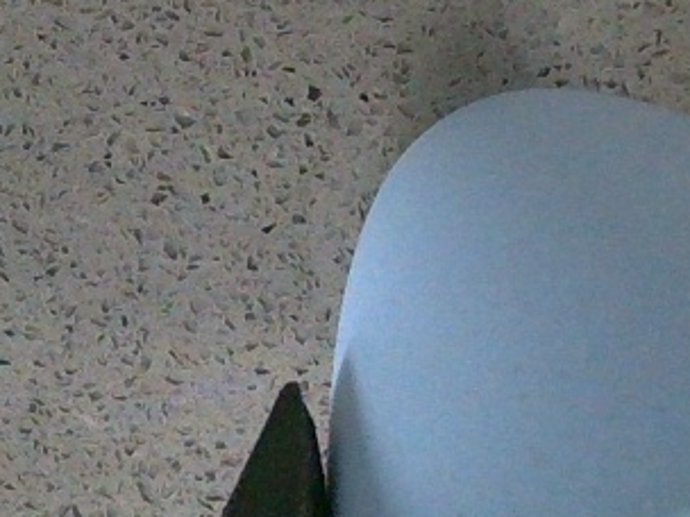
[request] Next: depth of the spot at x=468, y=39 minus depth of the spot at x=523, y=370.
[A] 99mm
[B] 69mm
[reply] A
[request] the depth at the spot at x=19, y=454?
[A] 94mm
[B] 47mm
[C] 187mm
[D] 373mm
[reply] C
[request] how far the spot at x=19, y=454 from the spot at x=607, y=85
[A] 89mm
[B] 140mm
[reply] B
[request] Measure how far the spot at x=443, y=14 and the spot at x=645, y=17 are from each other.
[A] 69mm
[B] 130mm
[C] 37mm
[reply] C
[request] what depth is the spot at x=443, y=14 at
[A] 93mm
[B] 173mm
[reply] B
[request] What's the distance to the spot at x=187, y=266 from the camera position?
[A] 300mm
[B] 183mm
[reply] B
